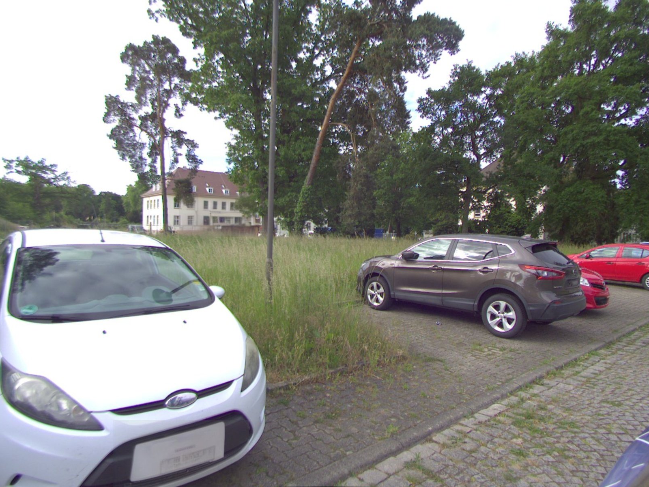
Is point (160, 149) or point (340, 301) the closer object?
point (340, 301)

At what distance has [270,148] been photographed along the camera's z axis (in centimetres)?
554

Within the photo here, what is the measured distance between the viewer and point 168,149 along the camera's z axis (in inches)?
1751

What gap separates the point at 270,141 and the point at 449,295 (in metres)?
4.01

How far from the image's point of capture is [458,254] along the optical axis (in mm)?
7302

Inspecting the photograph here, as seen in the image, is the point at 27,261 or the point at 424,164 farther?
the point at 424,164

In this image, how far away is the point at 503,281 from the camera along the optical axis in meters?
6.38

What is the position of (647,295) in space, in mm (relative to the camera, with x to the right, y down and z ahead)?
(9245, 1425, 11503)

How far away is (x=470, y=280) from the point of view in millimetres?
6780

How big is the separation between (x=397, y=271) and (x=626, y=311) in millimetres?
5257

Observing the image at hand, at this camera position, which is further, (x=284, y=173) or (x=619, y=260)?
(x=284, y=173)

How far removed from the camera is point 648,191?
121 ft

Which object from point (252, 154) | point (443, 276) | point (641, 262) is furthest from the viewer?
point (252, 154)

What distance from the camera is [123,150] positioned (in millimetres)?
42949

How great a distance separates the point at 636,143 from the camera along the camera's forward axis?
36805 mm

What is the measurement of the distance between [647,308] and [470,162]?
25.2 m

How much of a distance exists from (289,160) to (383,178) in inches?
1044

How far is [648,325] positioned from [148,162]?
46.8 m

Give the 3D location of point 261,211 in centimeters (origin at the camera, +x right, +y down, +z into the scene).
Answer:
(-520, -256, 3321)

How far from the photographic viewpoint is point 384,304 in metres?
8.23

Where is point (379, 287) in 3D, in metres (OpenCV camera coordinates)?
(1.13, 0.88, 8.35)

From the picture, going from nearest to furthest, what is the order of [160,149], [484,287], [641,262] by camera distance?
1. [484,287]
2. [641,262]
3. [160,149]

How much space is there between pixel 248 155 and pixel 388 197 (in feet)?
94.6
